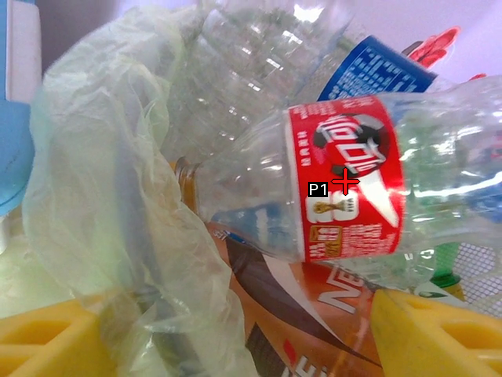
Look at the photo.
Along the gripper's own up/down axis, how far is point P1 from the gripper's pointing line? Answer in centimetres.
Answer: up by 3.0 cm
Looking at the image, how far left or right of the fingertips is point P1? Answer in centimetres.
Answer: right by 2.7 cm
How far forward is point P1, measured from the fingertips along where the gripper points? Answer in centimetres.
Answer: 1.3 cm
